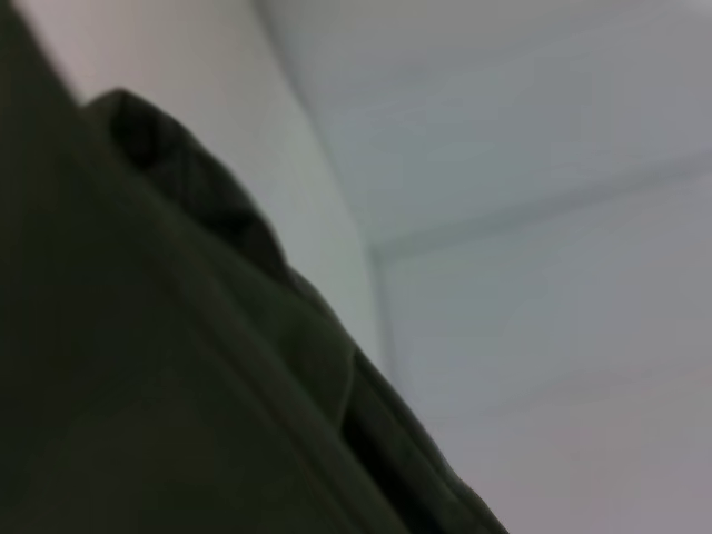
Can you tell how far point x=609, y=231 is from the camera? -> About 1.109m.
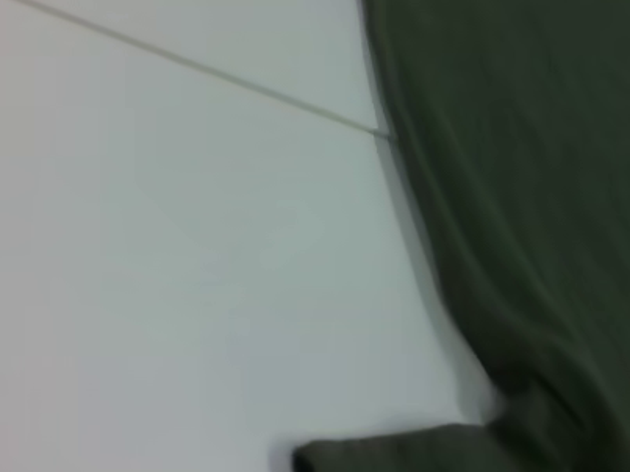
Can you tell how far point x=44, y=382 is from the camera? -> About 0.214m.
